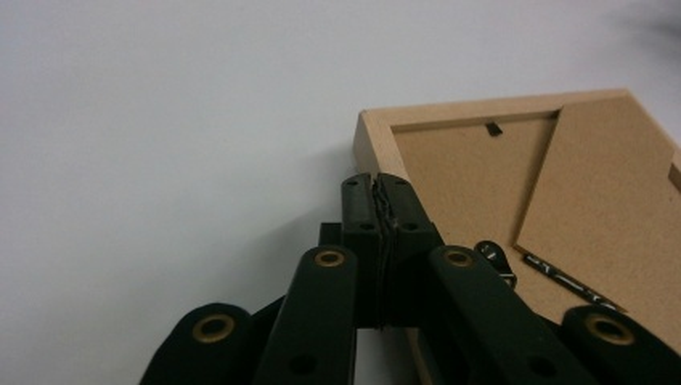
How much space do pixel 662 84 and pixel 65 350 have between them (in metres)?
0.32

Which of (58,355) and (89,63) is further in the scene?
(89,63)

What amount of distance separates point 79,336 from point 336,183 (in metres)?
0.10

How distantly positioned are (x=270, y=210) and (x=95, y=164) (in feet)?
0.24

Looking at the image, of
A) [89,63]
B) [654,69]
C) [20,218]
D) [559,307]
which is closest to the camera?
[559,307]

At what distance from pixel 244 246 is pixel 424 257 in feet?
0.25

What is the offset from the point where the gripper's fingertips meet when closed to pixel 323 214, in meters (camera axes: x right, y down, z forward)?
(-0.017, 0.002, 0.026)

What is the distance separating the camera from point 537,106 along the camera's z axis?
14.0 centimetres

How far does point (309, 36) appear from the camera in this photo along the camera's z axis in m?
0.20

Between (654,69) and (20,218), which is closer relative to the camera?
(20,218)

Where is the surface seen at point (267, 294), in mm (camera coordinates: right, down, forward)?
(-25, 35, 120)

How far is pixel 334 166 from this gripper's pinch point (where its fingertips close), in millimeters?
45

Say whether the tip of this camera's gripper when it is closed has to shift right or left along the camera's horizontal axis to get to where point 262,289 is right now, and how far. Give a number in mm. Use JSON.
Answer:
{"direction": "left", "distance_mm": 37}

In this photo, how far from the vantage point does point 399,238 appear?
0.08 meters

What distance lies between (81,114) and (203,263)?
3.67 inches

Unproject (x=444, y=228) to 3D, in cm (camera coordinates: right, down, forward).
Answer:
(3.0, 1.1, 10.0)

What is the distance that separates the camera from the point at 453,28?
215 mm

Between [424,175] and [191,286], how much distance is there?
8.6cm

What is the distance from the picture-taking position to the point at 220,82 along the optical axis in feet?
0.56

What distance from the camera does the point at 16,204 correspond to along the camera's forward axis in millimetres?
128

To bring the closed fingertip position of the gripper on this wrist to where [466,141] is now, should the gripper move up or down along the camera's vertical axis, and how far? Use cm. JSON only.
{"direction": "up", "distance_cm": 2.5}

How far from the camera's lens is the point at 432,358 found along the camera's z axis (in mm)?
70

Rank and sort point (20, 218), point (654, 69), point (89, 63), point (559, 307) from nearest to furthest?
point (559, 307), point (20, 218), point (89, 63), point (654, 69)

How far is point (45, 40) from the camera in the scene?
0.17 meters

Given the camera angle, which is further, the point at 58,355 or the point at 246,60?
the point at 246,60

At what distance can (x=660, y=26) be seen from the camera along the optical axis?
238mm

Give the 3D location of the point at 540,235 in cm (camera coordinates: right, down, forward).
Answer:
(6.0, 1.3, 10.2)
